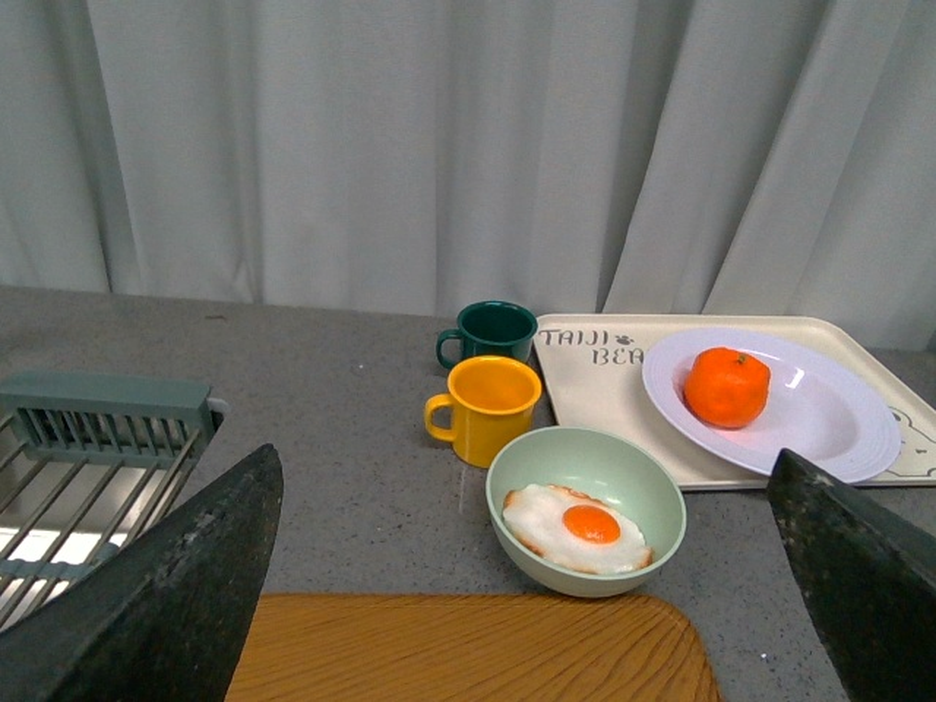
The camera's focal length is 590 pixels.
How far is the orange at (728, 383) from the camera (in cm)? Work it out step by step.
Real span ≈ 7.2 cm
Edges: (715, 425), (739, 352)
Span in the image = √((739 − 715)² + (425 − 352)²) = 77 px
Distance = focal length × real span ÷ span in the image = 590 × 7.2 ÷ 77 = 55.2 cm
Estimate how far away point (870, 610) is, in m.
0.077
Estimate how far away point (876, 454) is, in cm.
50.4
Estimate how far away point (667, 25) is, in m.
0.531
